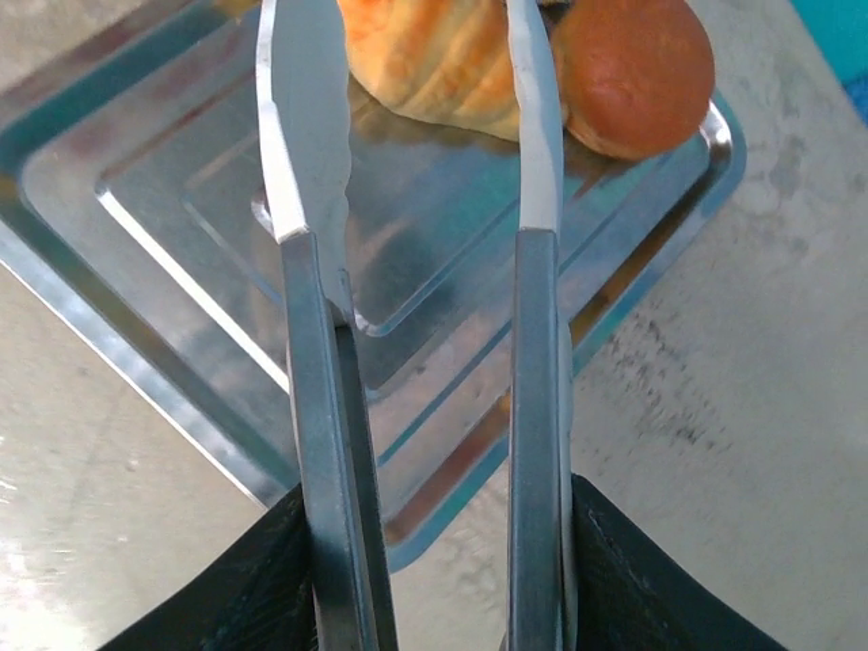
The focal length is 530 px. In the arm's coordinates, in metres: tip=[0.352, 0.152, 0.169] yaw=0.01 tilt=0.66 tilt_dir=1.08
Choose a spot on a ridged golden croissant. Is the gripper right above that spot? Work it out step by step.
Ridged golden croissant: pixel (427, 61)
Going straight down, the gripper lands at: (442, 503)
Gap right in the image ≈ 0.037 m, ignoring height (the point only appears left of the landing spot because of the viewpoint)
Gap up in the image ≈ 0.157 m
Image right, in the arm's axes = (cos(yaw), sin(yaw)) = (cos(0.01), sin(0.01)) = (1.000, 0.010)
Image up, in the arm's axes = (-sin(yaw), cos(yaw)) = (-0.010, 1.000)
Move = gap right × image right + gap up × image up = 0.037 × (1.000, 0.010) + 0.157 × (-0.010, 1.000) = (0.035, 0.157) m
Target = tip + move = (0.352, 0.152) + (0.035, 0.157) = (0.387, 0.309) m
Length of the move = √(0.035² + 0.157²) = 0.161 m
Lined up (within 0.02 m)? 0.161 ≥ 0.02, so no
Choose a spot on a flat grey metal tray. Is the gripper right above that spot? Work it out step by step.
Flat grey metal tray: pixel (164, 231)
Going straight down, the gripper lands at: (442, 503)
Gap right in the image ≈ -0.069 m
Gap up in the image ≈ 0.085 m
Image right, in the arm's axes = (cos(yaw), sin(yaw)) = (cos(0.01), sin(0.01)) = (1.000, 0.010)
Image up, in the arm's axes = (-sin(yaw), cos(yaw)) = (-0.010, 1.000)
Move = gap right × image right + gap up × image up = -0.069 × (1.000, 0.010) + 0.085 × (-0.010, 1.000) = (-0.070, 0.084) m
Target = tip + move = (0.352, 0.152) + (-0.070, 0.084) = (0.282, 0.236) m
Length of the move = √((-0.070)² + 0.084²) = 0.109 m
Lined up (within 0.02 m)? 0.109 ≥ 0.02, so no
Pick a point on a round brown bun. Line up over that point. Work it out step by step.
Round brown bun: pixel (631, 75)
Going straight down, the gripper lands at: (442, 503)
Gap right in the image ≈ 0.144 m
Gap up in the image ≈ 0.170 m
Image right, in the arm's axes = (cos(yaw), sin(yaw)) = (cos(0.01), sin(0.01)) = (1.000, 0.010)
Image up, in the arm's axes = (-sin(yaw), cos(yaw)) = (-0.010, 1.000)
Move = gap right × image right + gap up × image up = 0.144 × (1.000, 0.010) + 0.170 × (-0.010, 1.000) = (0.142, 0.171) m
Target = tip + move = (0.352, 0.152) + (0.142, 0.171) = (0.494, 0.323) m
Length of the move = √(0.142² + 0.171²) = 0.222 m
Lined up before moving (within 0.02 m)? 0.222 ≥ 0.02, so no
